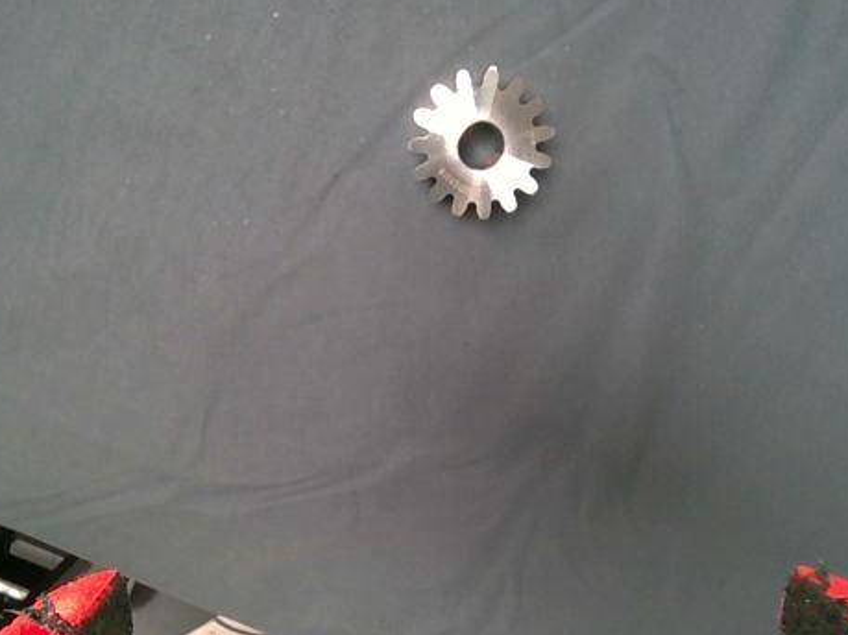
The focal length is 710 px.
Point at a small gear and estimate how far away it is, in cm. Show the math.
Pixel: (486, 117)
Edge pixels: (430, 95), (530, 194)
Span in pixels = √((530 − 430)² + (194 − 95)²) = 141 px
Real span ≈ 5.3 cm
Depth = focal length × real span ÷ span in pixels = 710 × 5.3 ÷ 141 = 26.7 cm
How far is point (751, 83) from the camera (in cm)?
26.9
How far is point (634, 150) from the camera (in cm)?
27.9
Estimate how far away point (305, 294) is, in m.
0.304
